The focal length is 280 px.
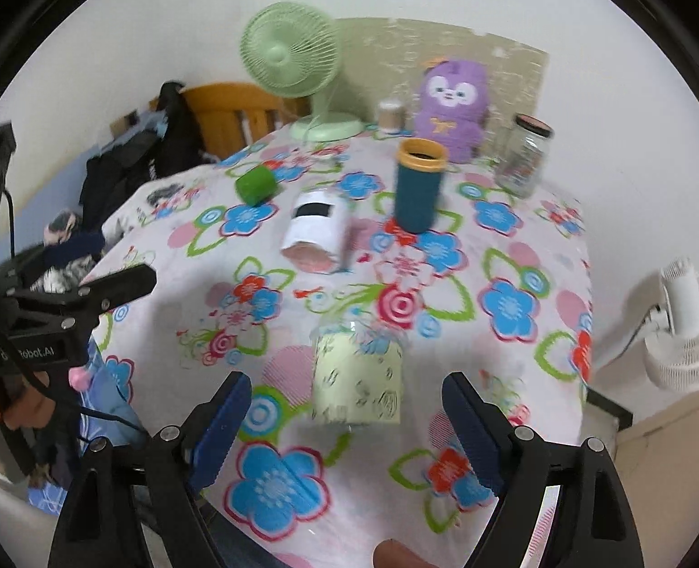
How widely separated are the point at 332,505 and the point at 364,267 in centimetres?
24.1

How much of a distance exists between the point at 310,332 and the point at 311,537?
18.8 centimetres

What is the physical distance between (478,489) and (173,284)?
40.1cm

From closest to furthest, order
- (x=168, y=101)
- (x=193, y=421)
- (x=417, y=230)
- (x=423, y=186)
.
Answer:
(x=193, y=421), (x=423, y=186), (x=417, y=230), (x=168, y=101)

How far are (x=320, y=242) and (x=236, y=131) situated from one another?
0.847 m

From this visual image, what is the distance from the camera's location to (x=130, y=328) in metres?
0.267

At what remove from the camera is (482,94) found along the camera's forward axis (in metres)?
0.391

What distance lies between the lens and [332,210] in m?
0.283

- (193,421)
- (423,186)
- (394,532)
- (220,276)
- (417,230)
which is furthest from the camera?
(417,230)

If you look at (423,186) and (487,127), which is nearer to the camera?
(423,186)

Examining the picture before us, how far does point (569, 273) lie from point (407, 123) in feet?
1.585

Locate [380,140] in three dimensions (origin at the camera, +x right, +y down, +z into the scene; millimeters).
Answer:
(67, -312, 545)

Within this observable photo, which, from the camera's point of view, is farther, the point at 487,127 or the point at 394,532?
the point at 487,127

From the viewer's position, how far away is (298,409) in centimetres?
21.7

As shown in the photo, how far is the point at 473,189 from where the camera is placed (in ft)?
1.390

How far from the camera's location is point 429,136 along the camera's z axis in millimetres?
469

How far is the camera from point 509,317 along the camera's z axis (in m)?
0.268

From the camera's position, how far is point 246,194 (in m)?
0.381

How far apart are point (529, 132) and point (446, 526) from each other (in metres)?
0.515

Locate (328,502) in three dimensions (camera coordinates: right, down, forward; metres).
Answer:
(-0.016, 0.168, 0.167)

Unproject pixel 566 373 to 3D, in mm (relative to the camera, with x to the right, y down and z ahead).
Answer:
(234, 91, 221)

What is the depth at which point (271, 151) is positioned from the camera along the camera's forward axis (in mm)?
529

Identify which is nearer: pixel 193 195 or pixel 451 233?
pixel 451 233
